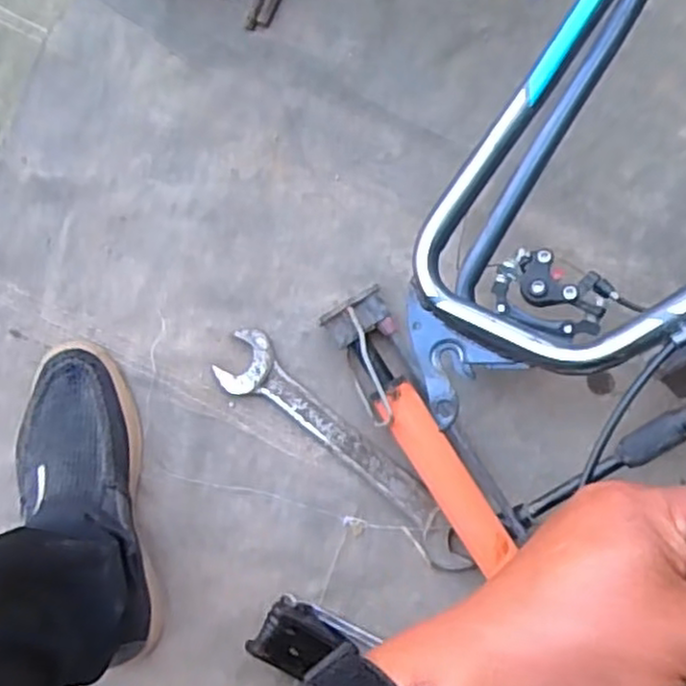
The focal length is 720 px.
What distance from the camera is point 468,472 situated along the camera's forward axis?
1.896 feet

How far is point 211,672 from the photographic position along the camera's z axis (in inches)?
24.45

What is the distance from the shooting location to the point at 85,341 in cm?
62.8

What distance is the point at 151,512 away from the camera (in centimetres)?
63.1

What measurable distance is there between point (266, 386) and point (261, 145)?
0.677 feet

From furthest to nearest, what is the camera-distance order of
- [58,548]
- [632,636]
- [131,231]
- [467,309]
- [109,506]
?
[131,231] > [109,506] > [58,548] > [467,309] > [632,636]

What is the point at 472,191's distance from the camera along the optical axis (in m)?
0.429

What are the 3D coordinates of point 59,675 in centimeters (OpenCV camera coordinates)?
(-18.4, 21.6, 46.7)

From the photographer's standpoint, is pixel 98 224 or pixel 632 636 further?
pixel 98 224

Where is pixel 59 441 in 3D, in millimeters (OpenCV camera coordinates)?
(-232, 80, 589)

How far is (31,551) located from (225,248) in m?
0.287

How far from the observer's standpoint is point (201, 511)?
62.4 centimetres

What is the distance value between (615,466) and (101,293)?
17.73 inches

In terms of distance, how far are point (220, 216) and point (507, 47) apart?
0.917ft

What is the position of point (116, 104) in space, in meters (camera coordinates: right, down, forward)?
(-0.195, -0.206, 0.622)

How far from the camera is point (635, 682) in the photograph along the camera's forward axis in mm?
241

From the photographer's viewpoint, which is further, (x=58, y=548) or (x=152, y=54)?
(x=152, y=54)

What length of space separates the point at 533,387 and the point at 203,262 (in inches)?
11.87

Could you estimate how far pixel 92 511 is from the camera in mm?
541

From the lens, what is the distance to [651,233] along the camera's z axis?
59.0cm

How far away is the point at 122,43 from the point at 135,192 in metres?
0.127

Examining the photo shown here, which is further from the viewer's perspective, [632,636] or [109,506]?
[109,506]

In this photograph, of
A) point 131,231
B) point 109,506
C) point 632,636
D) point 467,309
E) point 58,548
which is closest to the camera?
point 632,636
